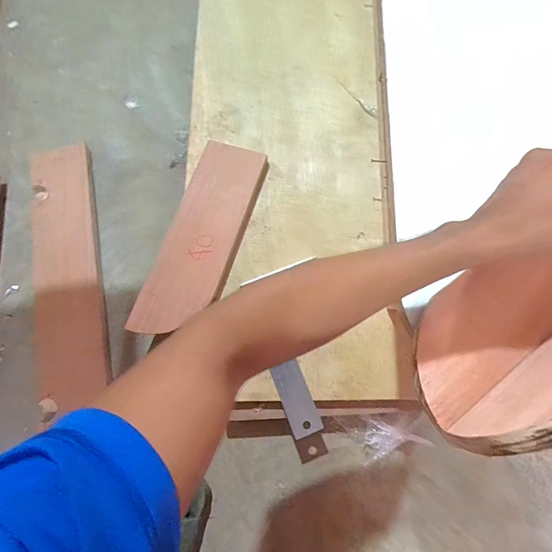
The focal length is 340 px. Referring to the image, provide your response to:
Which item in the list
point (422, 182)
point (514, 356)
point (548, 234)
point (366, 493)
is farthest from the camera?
point (366, 493)

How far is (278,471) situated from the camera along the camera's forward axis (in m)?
0.53

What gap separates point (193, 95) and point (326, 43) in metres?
0.30

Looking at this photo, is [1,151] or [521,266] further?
[1,151]

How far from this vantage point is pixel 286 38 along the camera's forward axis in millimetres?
730

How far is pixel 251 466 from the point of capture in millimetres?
532

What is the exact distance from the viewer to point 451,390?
31.7 cm

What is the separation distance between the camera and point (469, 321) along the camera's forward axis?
13.16 inches

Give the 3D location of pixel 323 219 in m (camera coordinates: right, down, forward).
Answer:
(0.085, -0.100, 0.599)

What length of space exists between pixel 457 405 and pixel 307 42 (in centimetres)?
74.5

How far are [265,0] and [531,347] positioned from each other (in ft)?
2.81

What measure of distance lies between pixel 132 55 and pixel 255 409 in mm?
807

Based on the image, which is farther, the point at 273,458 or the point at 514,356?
the point at 273,458

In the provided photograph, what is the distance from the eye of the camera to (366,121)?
64.4 cm

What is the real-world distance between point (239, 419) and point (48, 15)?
1112 mm

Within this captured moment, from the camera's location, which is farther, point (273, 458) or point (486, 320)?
point (273, 458)

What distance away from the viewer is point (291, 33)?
2.404 feet

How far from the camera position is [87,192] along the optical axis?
65.8 centimetres

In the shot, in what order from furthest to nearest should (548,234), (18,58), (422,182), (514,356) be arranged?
(18,58) > (422,182) > (514,356) > (548,234)

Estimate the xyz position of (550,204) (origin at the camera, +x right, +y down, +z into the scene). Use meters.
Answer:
(0.210, -0.054, 0.260)

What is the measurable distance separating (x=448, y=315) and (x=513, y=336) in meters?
0.06

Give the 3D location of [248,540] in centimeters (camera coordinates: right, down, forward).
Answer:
(-4.1, 39.3, 50.4)

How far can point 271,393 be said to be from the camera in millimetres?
514
